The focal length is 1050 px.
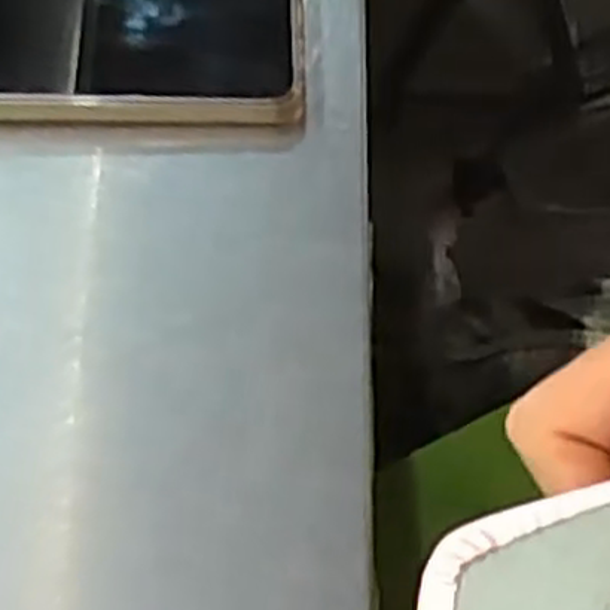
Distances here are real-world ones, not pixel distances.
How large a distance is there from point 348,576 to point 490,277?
0.675 meters

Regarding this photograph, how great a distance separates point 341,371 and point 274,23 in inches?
4.70

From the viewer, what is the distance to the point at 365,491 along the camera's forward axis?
0.893 feet

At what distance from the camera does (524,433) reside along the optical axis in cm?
23.4

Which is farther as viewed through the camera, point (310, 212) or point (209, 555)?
point (310, 212)

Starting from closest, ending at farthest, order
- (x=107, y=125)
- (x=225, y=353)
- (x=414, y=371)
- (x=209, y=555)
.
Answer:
(x=209, y=555), (x=225, y=353), (x=107, y=125), (x=414, y=371)

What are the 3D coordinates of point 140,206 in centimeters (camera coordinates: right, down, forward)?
(-4.9, -2.9, 31.8)

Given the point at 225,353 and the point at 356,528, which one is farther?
the point at 225,353

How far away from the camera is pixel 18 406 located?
0.280 meters

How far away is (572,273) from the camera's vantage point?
35.70 inches

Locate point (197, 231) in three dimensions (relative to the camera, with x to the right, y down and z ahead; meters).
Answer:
(-0.032, -0.022, 0.315)

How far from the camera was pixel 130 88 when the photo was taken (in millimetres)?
321

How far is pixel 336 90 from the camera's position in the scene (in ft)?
1.098

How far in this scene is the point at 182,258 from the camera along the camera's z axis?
31.1 cm

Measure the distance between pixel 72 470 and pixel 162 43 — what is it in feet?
0.444

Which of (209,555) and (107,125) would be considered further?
(107,125)

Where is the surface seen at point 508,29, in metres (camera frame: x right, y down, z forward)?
(0.245, -0.331, 1.292)

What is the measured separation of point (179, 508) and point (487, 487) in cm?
19.9

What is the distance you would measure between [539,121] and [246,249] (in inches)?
40.13

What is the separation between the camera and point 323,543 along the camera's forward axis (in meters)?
0.265

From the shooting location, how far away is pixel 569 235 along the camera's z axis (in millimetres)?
907

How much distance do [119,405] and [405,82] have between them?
1.075 m

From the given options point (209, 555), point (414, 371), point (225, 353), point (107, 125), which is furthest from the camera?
point (414, 371)
